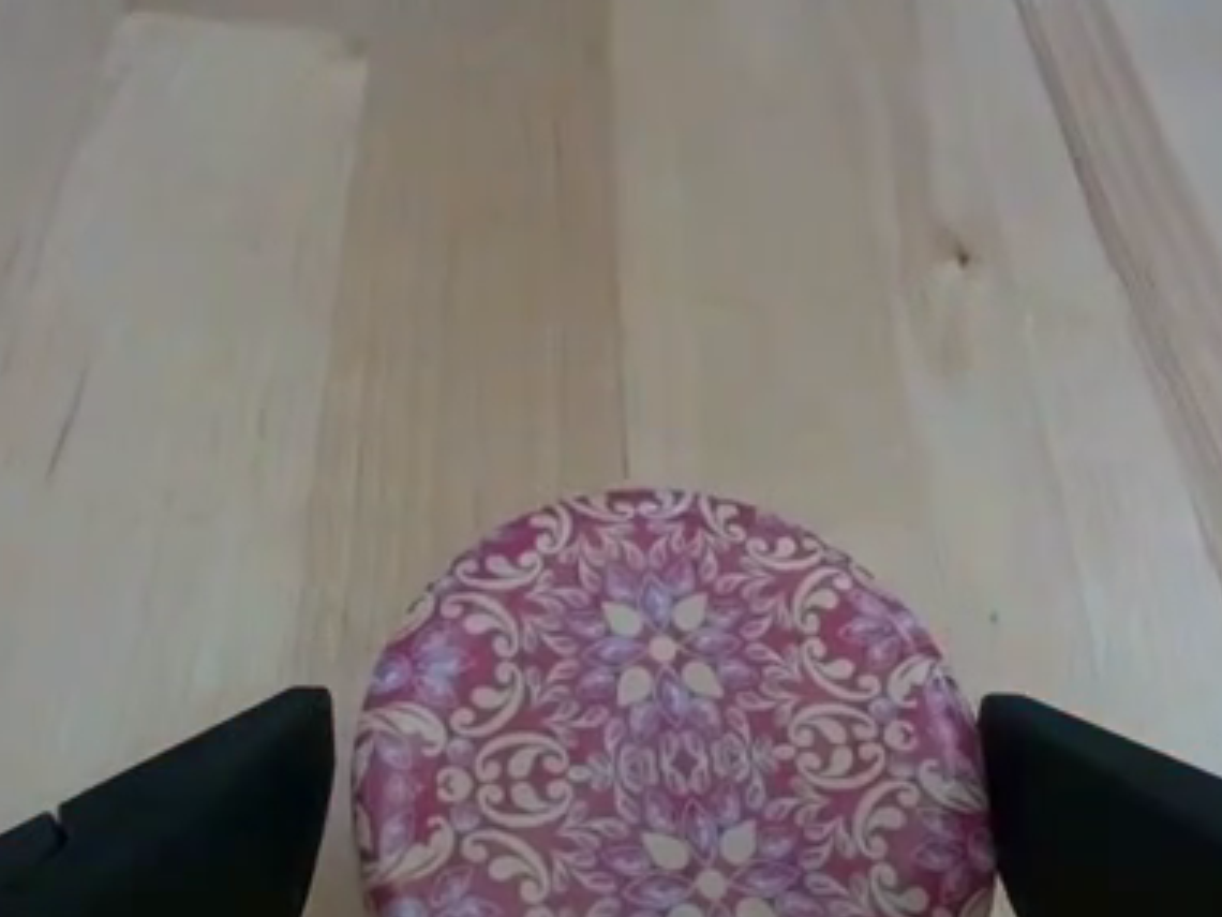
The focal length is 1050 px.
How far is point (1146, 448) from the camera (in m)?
0.175
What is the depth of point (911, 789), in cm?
9.7
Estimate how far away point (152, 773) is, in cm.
8.2
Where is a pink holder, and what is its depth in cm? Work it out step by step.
Location: (676, 799)
Edges: (355, 805), (985, 805)
Size in pixels = 985 - 355 = 630 px
Real size ≈ 5.8 cm
Distance = focal length * real size / size in pixels = 1050 * 5.8 / 630 = 9.7 cm
